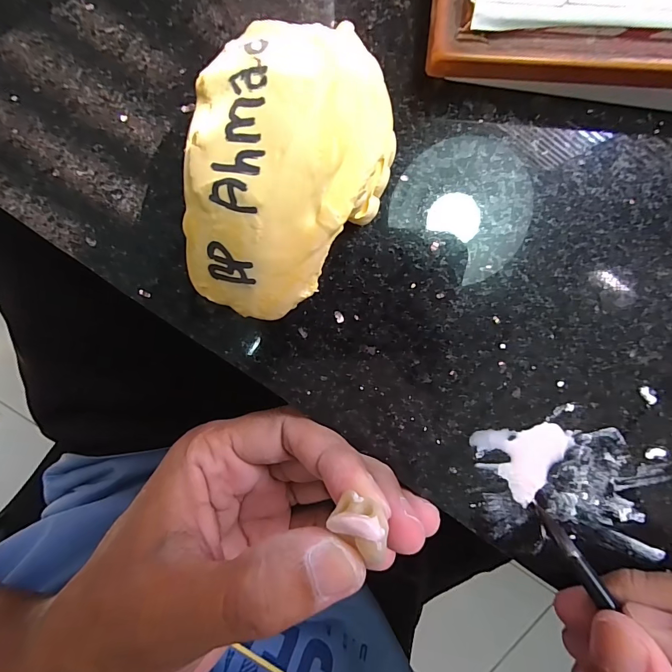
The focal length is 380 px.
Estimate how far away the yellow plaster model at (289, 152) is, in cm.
9.4
